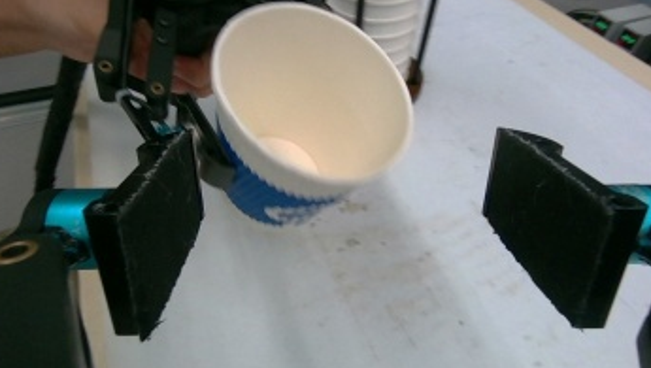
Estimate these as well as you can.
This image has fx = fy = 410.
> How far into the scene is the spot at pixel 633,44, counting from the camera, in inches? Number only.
58.1
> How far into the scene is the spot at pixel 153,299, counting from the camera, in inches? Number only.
3.1
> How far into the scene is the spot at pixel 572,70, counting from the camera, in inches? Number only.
16.7
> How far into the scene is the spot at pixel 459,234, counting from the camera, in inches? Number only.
11.4
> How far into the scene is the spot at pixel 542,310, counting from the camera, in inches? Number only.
10.0
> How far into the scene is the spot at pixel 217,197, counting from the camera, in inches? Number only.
12.0
